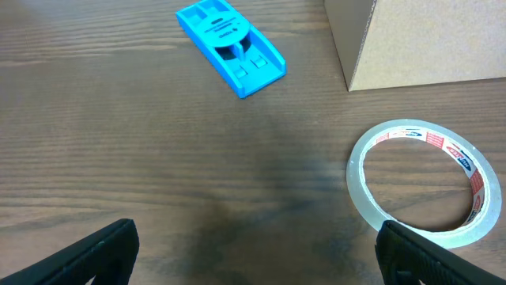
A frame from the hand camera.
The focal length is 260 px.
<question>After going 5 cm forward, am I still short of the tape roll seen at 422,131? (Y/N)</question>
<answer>Y</answer>
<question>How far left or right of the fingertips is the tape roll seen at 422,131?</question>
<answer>Estimate: 12.7 cm to the right.</answer>
